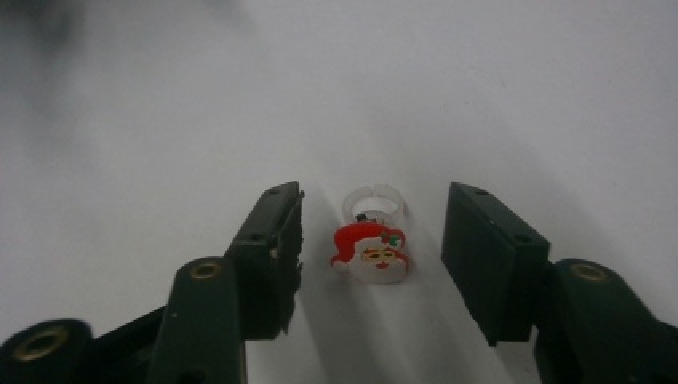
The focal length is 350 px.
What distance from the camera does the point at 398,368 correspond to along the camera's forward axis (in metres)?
0.098

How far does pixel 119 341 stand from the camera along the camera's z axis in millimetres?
58

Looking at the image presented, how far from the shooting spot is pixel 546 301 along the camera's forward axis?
0.066m

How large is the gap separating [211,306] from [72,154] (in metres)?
0.129

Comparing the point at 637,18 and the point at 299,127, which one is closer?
the point at 299,127

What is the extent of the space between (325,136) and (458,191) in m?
0.065

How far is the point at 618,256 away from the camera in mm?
110

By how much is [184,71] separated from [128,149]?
4.6 centimetres

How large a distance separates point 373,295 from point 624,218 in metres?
0.089

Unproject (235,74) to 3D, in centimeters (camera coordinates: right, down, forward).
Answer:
(-4.7, -5.4, 15.9)

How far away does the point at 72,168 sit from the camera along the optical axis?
0.454 feet

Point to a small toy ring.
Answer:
(368,255)

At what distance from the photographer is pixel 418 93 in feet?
0.485

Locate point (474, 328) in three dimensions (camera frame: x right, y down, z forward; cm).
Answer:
(4.0, 4.1, 10.2)

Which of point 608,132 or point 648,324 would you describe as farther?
point 608,132

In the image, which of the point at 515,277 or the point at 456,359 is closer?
the point at 515,277

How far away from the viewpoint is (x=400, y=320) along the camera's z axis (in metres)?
0.105

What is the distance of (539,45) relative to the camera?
15.8 cm
